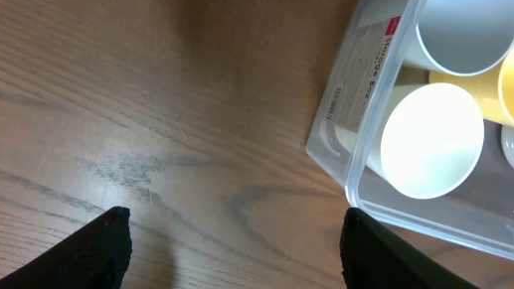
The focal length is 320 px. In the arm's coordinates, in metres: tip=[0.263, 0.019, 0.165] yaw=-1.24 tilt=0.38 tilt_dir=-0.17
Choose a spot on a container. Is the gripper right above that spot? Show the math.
Container: at (348, 120)
Where the gripper would land: (188, 127)
Offset right in the image ≈ 0.102 m
Offset up in the image ≈ 0.014 m
Image right, in the arm's axes = (cos(yaw), sin(yaw)) = (cos(-1.24), sin(-1.24)) = (0.325, -0.946)
Image up, in the arm's axes = (-sin(yaw), cos(yaw)) = (0.946, 0.325)
Move = offset right * image right + offset up * image up = 0.102 * (0.325, -0.946) + 0.014 * (0.946, 0.325) = (0.046, -0.092) m
Goal = tip + move = (0.263, 0.019) + (0.046, -0.092) = (0.309, -0.073) m
Length of the move = sqrt(0.046^2 + (-0.092)^2) = 0.103 m
Lined up (within 0.02 m)? 0.103 >= 0.02, so no
